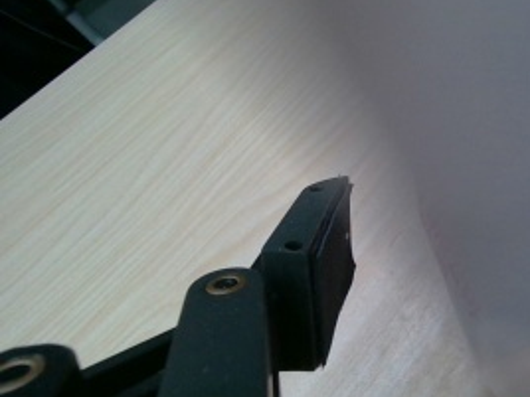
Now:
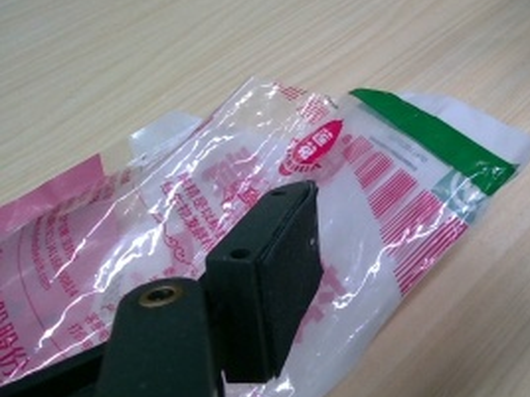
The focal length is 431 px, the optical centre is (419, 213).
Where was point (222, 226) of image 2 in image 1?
hidden
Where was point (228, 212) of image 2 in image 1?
hidden
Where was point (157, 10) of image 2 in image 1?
[206, 72]
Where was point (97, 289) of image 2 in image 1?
hidden
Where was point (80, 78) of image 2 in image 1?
[150, 152]
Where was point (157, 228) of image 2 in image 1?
hidden
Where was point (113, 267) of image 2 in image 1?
hidden
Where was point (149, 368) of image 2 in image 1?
on the gripper
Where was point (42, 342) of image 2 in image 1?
out of view
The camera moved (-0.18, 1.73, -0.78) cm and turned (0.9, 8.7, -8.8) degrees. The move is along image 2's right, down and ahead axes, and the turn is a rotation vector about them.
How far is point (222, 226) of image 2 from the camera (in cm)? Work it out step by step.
In image 1: hidden, so can't triangulate
Depth by eye: about 15.2 cm
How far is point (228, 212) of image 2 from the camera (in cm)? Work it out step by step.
In image 1: hidden, so can't triangulate
Depth by eye: about 15.4 cm
